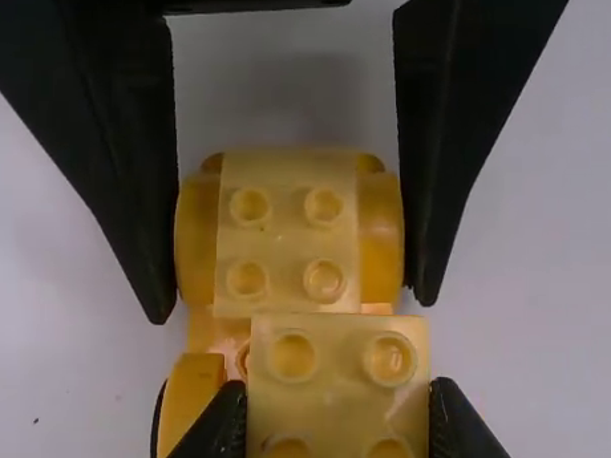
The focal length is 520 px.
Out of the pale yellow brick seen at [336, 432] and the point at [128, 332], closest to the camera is the pale yellow brick seen at [336, 432].
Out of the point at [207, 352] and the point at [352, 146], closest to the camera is the point at [207, 352].
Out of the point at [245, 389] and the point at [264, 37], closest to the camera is the point at [245, 389].
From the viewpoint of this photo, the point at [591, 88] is 165 millimeters away.
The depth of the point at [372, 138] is 163 millimeters.
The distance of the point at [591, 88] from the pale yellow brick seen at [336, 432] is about 144 millimeters.
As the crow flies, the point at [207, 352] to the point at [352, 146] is 79 millimeters.
